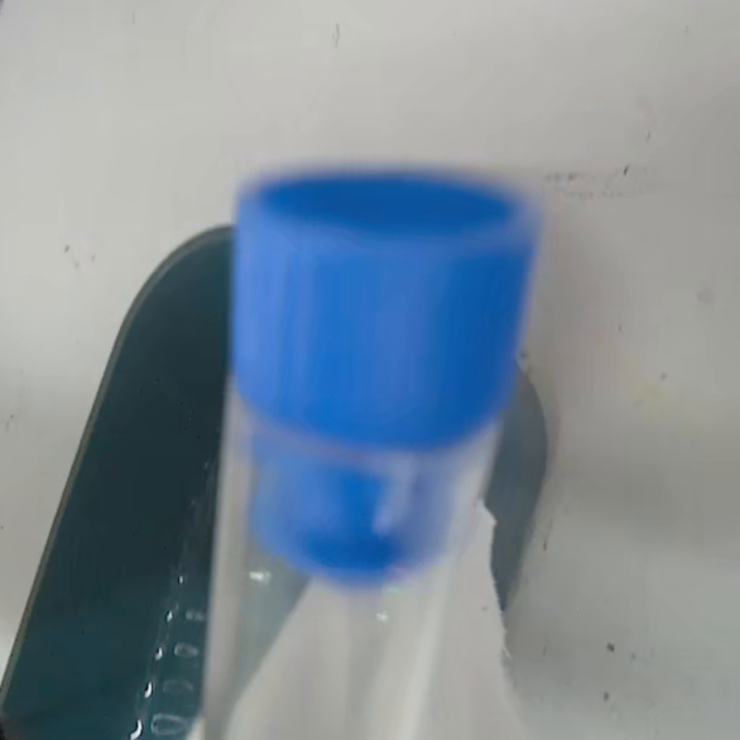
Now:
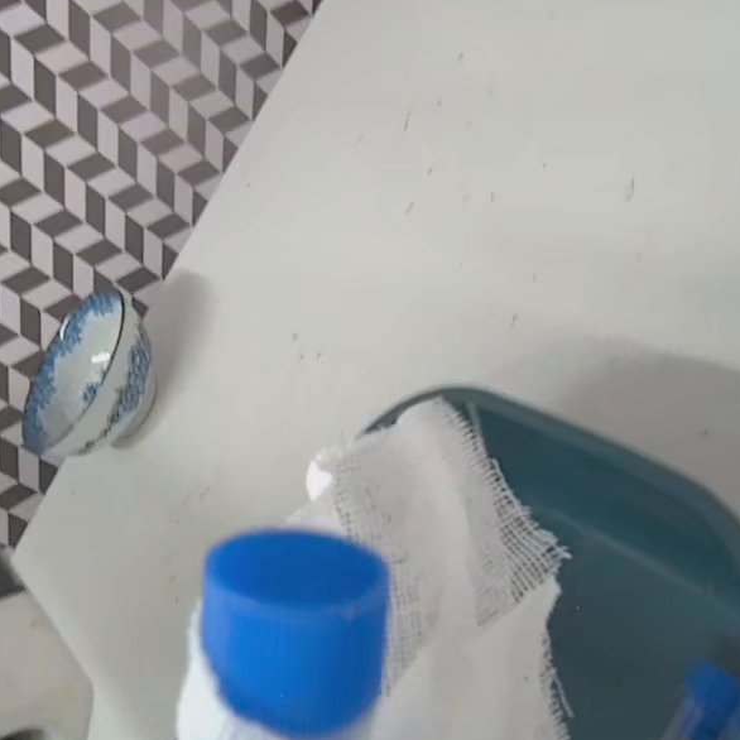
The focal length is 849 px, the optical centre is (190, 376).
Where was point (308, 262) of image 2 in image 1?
[64, 173]
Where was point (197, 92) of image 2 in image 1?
out of view
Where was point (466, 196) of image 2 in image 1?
[195, 75]
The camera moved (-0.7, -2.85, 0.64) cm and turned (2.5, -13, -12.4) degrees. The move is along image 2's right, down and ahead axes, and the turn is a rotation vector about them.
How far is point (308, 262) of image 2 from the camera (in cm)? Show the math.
In image 1: (64, 173)
Lens distortion: small, but non-square pixels can throw off triangulation
Depth ~ 50.9 cm
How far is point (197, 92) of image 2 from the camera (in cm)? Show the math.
In image 1: out of view, so can't triangulate
Depth ~ 67.3 cm
